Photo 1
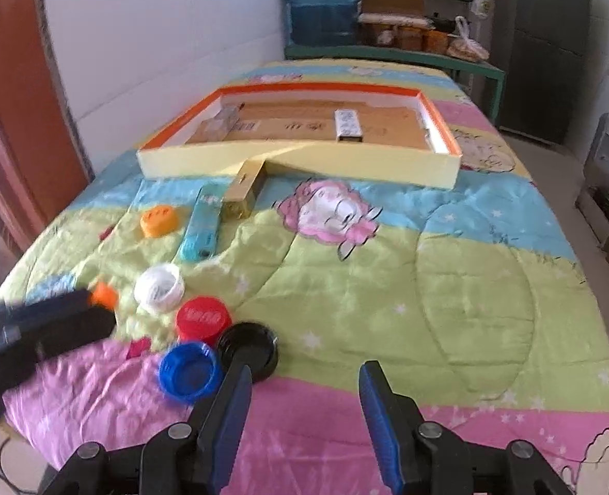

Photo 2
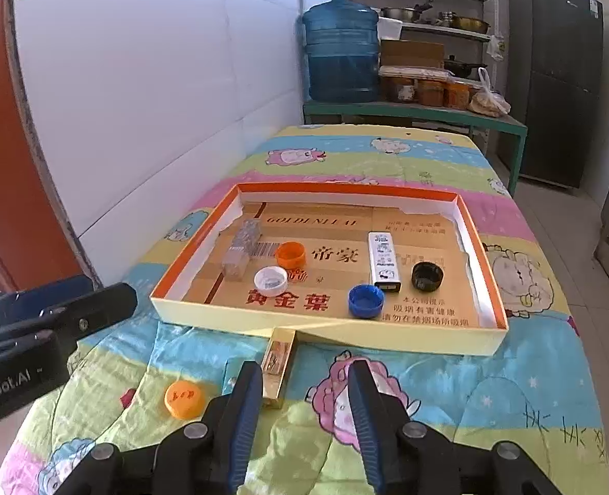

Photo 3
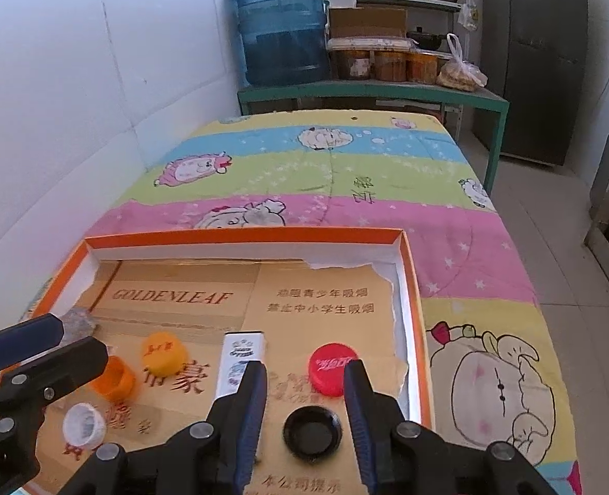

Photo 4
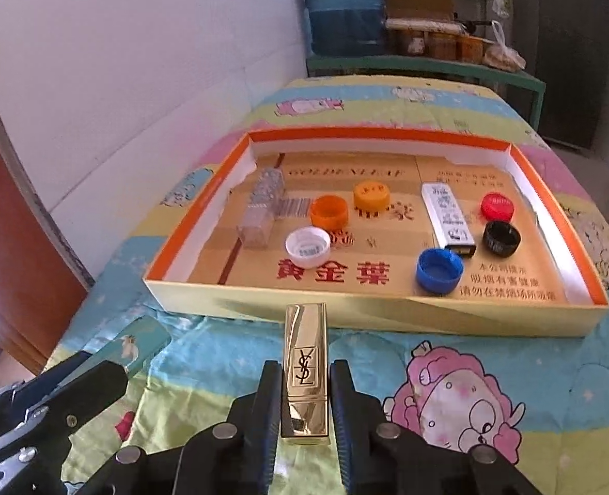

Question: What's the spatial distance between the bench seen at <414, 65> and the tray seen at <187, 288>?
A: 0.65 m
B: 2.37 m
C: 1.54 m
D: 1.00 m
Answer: D

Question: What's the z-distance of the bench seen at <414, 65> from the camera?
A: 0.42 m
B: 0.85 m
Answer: B

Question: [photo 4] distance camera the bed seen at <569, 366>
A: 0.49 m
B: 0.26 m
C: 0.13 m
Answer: C

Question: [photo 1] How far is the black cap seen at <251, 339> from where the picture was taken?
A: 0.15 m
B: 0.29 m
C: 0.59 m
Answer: A

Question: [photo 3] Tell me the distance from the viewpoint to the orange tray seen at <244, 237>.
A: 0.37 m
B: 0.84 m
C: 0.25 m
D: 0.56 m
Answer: C

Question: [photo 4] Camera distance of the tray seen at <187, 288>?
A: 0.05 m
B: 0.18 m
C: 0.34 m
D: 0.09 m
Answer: B

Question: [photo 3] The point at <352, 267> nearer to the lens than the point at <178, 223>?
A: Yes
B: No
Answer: A

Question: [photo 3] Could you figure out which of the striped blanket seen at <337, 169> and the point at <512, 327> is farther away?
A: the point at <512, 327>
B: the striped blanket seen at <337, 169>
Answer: B

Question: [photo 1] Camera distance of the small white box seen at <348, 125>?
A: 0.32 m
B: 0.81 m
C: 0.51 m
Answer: A

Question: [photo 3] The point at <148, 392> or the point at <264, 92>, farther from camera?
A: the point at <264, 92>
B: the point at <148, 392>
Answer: A

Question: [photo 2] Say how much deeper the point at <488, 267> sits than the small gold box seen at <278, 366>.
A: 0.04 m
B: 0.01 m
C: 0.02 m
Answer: A

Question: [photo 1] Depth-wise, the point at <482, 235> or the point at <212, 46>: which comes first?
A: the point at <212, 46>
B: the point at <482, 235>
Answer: B

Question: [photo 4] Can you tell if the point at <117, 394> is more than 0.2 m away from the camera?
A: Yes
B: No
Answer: B

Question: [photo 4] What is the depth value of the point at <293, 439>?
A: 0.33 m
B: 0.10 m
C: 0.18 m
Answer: B

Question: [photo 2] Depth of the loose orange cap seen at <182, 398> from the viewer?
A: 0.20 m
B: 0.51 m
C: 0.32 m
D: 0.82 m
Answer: A

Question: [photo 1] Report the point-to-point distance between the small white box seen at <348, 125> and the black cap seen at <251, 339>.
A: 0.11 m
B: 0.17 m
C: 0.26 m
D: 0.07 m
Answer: C

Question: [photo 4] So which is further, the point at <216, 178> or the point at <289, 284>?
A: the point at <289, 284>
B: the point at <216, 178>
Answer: B

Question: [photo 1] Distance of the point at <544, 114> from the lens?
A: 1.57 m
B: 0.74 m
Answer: A

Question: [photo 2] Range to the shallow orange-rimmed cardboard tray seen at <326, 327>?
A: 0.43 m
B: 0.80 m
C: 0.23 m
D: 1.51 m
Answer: C

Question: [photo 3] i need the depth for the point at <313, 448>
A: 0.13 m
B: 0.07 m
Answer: A

